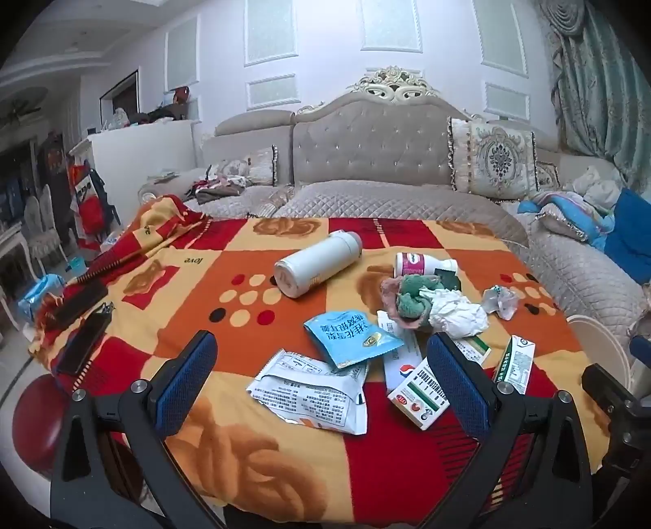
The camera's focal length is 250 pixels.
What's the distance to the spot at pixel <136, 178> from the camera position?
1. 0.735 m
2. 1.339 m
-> 2
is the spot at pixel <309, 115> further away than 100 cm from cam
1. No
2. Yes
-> 2
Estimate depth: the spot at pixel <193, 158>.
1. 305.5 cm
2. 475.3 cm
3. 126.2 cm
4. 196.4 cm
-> 4
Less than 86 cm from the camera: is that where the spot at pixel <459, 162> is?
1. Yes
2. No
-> 2
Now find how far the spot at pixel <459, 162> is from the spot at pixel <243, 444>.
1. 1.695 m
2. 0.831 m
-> 1
